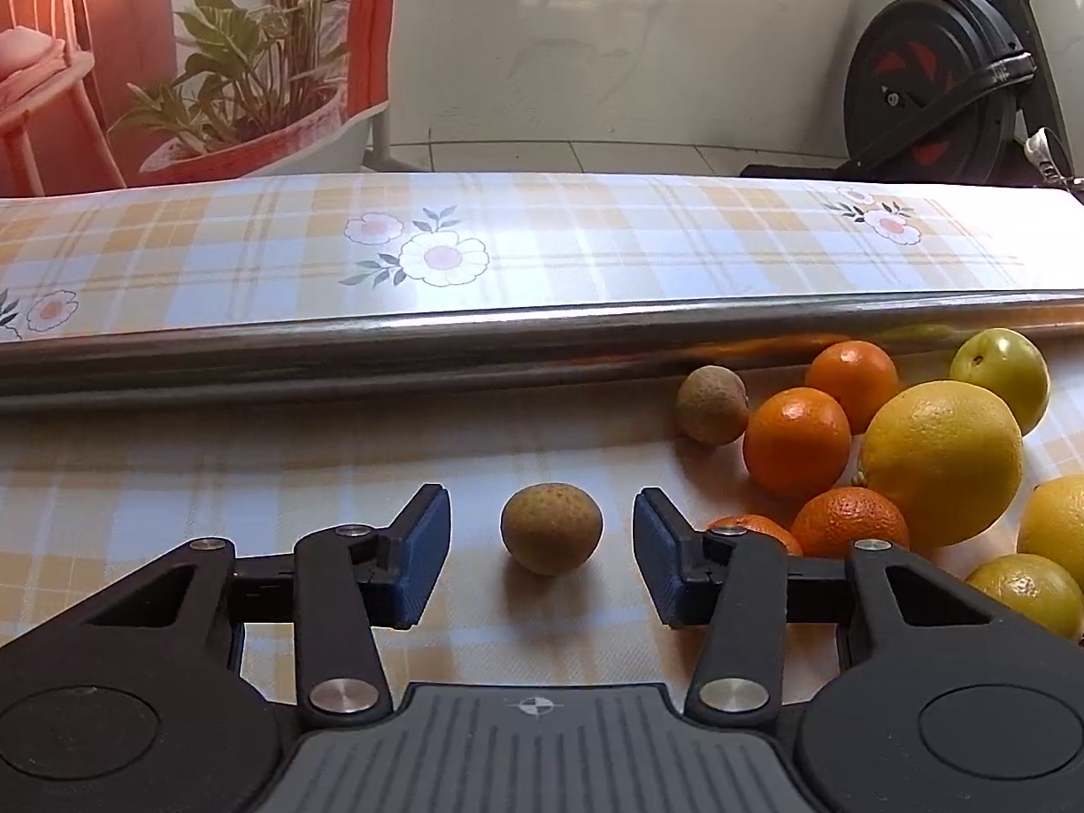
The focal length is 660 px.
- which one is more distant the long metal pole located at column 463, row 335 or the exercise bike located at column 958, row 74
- The more distant is the exercise bike.
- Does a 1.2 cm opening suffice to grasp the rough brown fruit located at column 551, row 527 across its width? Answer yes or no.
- No.
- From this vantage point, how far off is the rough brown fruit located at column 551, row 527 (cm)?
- Around 17.0 cm.
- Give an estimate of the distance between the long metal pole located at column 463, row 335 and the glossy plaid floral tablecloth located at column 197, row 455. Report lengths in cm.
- Approximately 9.7 cm.
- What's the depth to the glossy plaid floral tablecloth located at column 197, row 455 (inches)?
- Estimated at 7.7 in.
